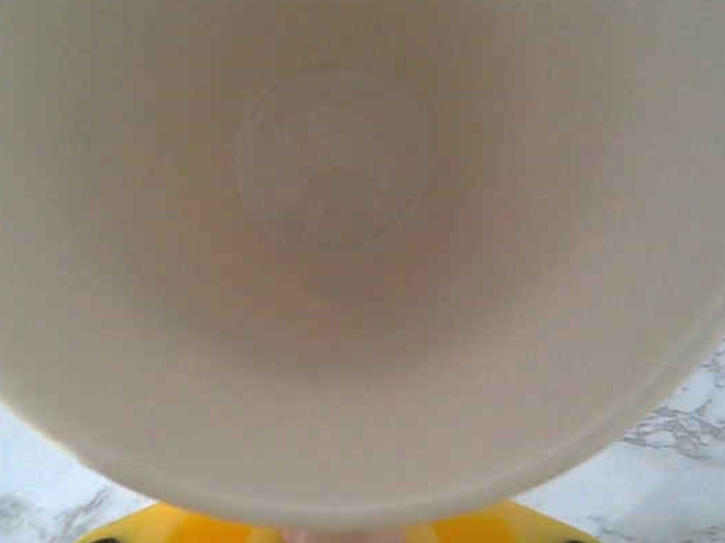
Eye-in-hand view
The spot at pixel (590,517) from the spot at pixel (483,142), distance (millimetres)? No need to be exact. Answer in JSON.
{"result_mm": 252}
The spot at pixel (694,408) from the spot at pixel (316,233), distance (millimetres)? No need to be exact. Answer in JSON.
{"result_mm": 235}
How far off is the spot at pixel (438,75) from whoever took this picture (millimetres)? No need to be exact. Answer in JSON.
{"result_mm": 106}
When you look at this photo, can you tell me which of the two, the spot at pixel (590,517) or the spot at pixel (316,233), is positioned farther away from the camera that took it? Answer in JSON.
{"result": "spot at pixel (590,517)"}
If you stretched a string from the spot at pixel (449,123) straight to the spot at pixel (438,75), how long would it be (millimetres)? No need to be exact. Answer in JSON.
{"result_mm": 10}
